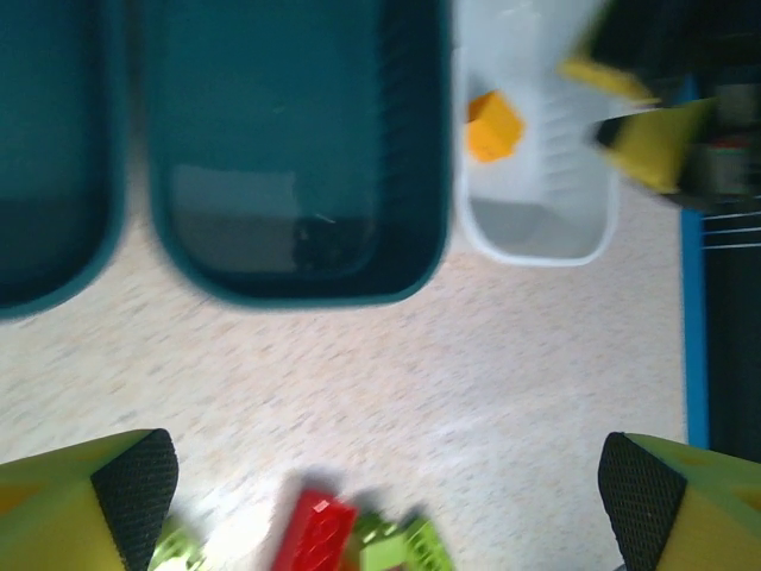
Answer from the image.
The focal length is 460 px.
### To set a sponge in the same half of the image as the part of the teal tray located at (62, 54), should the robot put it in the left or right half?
Left.

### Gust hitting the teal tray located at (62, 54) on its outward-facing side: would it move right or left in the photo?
Right.

